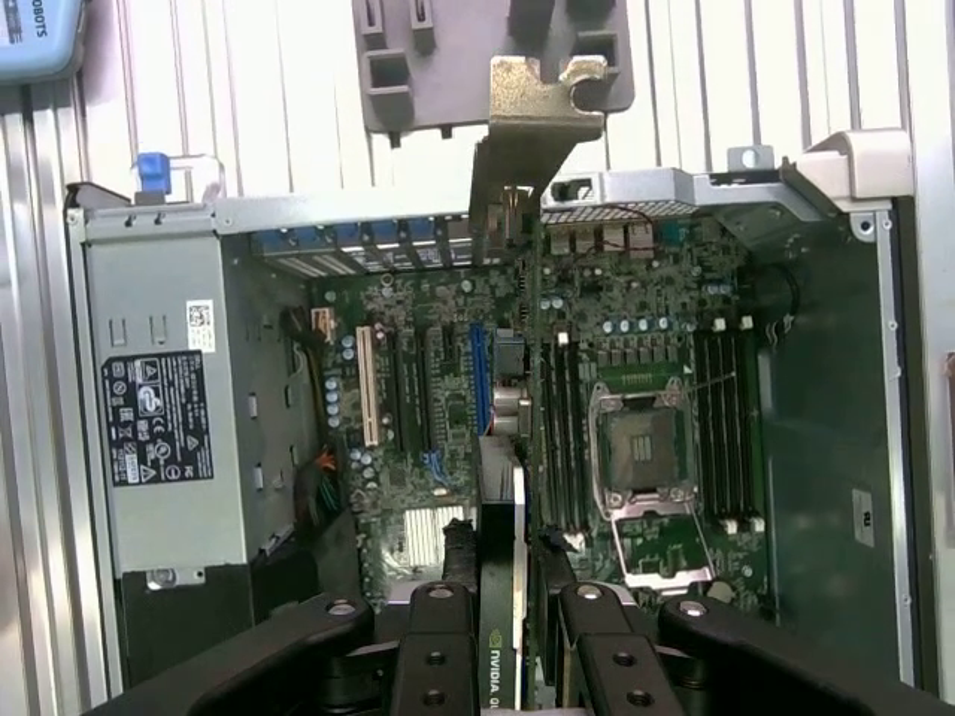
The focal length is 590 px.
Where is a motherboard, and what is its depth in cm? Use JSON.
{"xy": [624, 321], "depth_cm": 43.1}
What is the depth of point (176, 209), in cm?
28.2
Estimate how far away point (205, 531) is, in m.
0.29
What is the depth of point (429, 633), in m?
0.10
